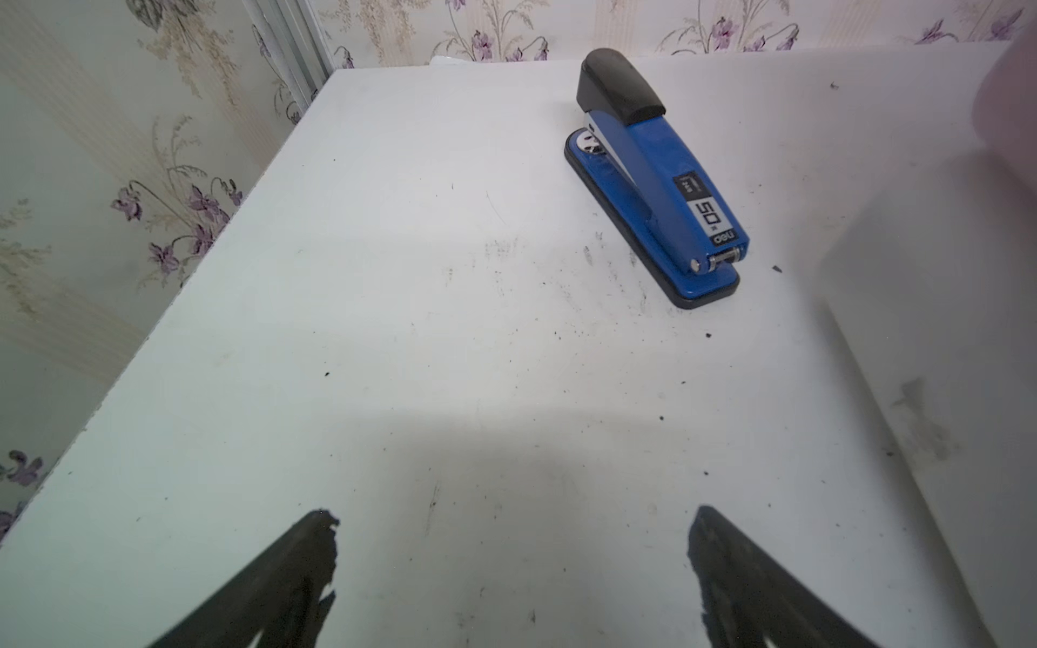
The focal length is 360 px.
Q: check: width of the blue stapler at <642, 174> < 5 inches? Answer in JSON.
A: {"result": true}
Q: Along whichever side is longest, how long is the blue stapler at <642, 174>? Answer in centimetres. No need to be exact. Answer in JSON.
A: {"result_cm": 15}
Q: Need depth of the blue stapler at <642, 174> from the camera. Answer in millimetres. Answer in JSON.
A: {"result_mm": 191}
